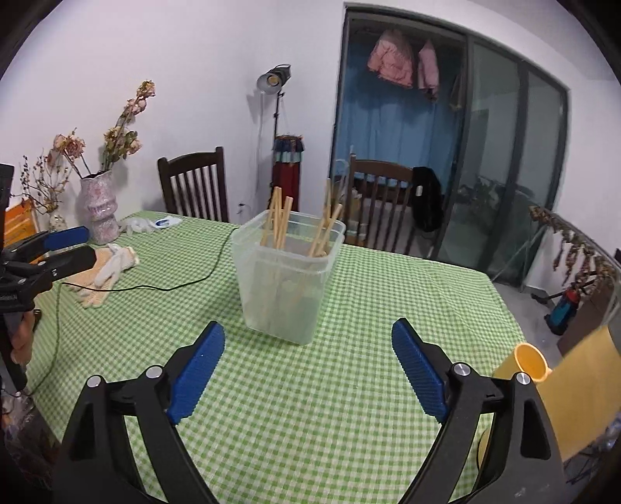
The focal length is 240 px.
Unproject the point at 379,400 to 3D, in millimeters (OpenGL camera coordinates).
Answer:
(105, -211, -293)

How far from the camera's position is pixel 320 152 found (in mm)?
1813

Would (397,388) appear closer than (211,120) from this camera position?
Yes

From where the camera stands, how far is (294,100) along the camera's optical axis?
1.569 m

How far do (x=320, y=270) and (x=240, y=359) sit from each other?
19.4cm

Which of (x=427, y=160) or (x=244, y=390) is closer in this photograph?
(x=244, y=390)

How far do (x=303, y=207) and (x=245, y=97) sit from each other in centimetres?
105.2

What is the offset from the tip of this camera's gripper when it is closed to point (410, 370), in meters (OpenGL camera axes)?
(0.043, -0.012, 0.042)

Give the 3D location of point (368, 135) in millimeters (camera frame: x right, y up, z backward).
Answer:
(775, 1567, -2743)

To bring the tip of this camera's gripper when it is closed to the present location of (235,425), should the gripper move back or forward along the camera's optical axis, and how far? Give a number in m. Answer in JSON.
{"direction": "forward", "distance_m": 0.117}

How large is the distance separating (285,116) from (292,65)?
1.475 ft

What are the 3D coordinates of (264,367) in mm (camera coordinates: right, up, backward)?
(-68, -171, -336)

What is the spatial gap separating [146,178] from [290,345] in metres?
0.978

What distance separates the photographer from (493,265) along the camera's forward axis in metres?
1.922

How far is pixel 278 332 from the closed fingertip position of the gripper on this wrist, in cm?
27.6

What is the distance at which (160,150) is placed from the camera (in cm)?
88.1

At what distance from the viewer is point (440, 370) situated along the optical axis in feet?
0.229

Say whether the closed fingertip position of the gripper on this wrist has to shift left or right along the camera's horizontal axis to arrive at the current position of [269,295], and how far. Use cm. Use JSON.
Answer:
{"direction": "left", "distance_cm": 5.7}

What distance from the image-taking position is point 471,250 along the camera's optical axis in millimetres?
1968

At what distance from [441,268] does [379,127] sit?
2.670 meters

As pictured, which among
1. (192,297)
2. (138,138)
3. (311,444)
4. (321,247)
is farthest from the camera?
(138,138)

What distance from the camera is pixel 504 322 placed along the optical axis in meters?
0.435

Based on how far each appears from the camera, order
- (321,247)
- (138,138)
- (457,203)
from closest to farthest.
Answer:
(321,247) < (138,138) < (457,203)

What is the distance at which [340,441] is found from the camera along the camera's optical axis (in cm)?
23.8

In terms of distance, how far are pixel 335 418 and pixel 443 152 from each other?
3.180 metres

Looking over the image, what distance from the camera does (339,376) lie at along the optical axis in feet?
1.087

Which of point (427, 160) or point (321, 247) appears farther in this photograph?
point (427, 160)
